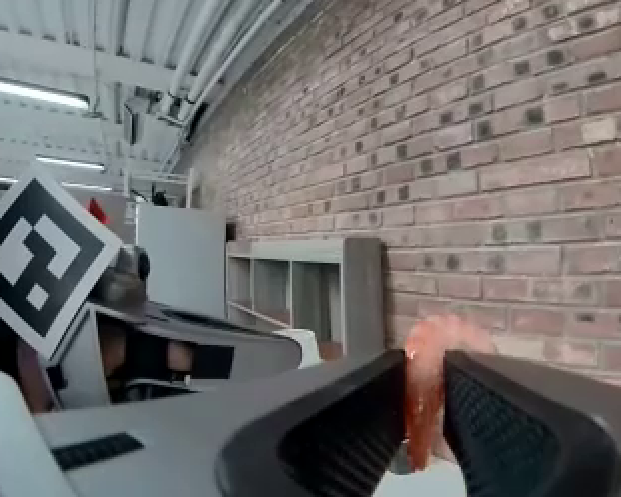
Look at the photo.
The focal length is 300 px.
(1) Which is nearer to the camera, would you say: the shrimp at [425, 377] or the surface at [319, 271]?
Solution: The shrimp at [425, 377].
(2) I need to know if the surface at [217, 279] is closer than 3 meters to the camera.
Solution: Yep.
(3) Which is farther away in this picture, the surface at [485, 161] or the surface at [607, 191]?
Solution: The surface at [485, 161].
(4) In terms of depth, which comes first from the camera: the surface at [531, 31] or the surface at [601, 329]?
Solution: The surface at [601, 329].
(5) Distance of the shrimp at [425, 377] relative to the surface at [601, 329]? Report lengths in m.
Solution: About 0.510 meters.
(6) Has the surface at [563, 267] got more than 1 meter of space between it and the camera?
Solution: Nope.
